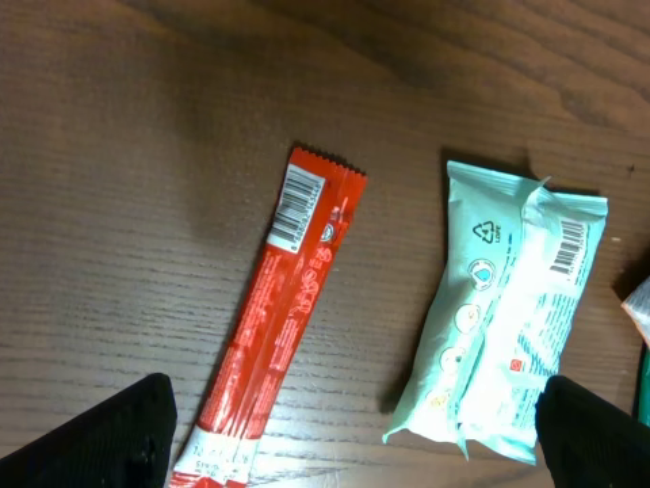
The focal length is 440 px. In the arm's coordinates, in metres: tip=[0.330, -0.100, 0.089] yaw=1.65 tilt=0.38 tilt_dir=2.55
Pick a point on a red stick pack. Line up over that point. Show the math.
Red stick pack: at (324, 185)
Going straight down, the gripper lands at: (297, 290)
Offset right in the image ≈ 0.012 m
Offset up in the image ≈ 0.044 m
Image right, in the arm's axes = (cos(yaw), sin(yaw)) = (cos(1.65), sin(1.65)) = (-0.079, 0.997)
Image up, in the arm's axes = (-sin(yaw), cos(yaw)) = (-0.997, -0.079)
Move = offset right × image right + offset up × image up = 0.012 × (-0.079, 0.997) + 0.044 × (-0.997, -0.079) = (-0.045, 0.008) m
Target = tip + move = (0.330, -0.100) + (-0.045, 0.008) = (0.285, -0.092) m
Length of the move = √((-0.045)² + 0.008²) = 0.046 m
Lined up before the move (within 0.02 m)? 0.046 ≥ 0.02, so no
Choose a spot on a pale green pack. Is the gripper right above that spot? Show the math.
Pale green pack: at (526, 231)
Going straight down, the gripper lands at: (297, 290)
Offset right in the image ≈ 0.092 m
Offset up in the image ≈ 0.026 m
Image right, in the arm's axes = (cos(yaw), sin(yaw)) = (cos(1.65), sin(1.65)) = (-0.079, 0.997)
Image up, in the arm's axes = (-sin(yaw), cos(yaw)) = (-0.997, -0.079)
Move = offset right × image right + offset up × image up = 0.092 × (-0.079, 0.997) + 0.026 × (-0.997, -0.079) = (-0.033, 0.090) m
Target = tip + move = (0.330, -0.100) + (-0.033, 0.090) = (0.297, -0.010) m
Length of the move = √((-0.033)² + 0.090²) = 0.096 m
Lined up (within 0.02 m)? 0.096 ≥ 0.02, so no
